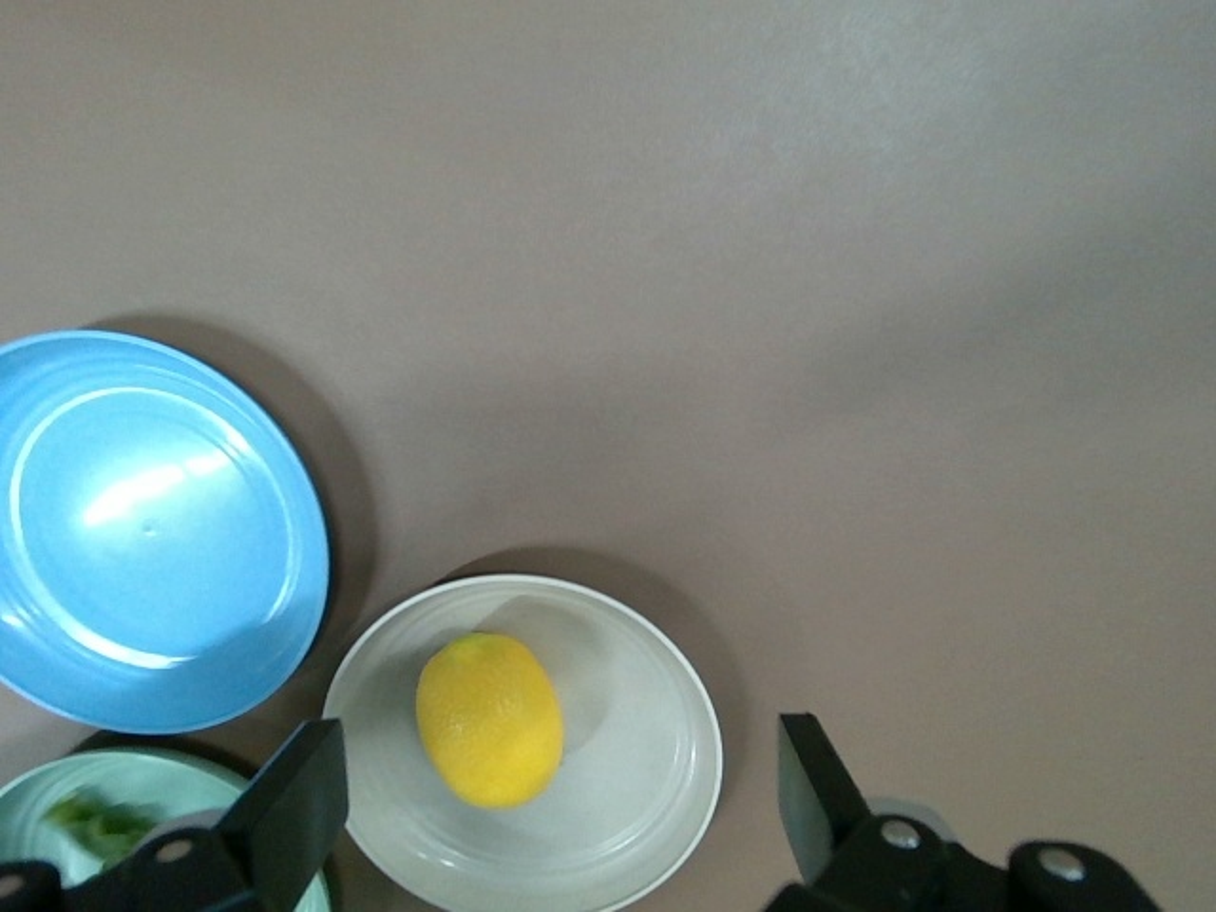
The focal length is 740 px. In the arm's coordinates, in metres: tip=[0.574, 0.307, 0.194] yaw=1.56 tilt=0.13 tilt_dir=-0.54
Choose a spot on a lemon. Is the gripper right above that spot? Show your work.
Lemon: at (487, 703)
Going straight down, the gripper lands at: (613, 490)
Error right in the picture ≈ -0.053 m
Error up in the picture ≈ -0.083 m
Picture right, in the arm's axes = (cos(yaw), sin(yaw)) = (cos(1.56), sin(1.56)) = (0.011, 1.000)
Picture up, in the arm's axes = (-sin(yaw), cos(yaw)) = (-1.000, 0.011)
Move = error right · picture right + error up · picture up = -0.053 · (0.011, 1.000) + (-0.083) · (-1.000, 0.011) = (0.082, -0.054) m
Target = tip + move = (0.574, 0.307) + (0.082, -0.054) = (0.656, 0.253) m
Length of the move = √(0.082² + (-0.054)²) = 0.098 m
Lined up (within 0.02 m)? 0.098 ≥ 0.02, so no
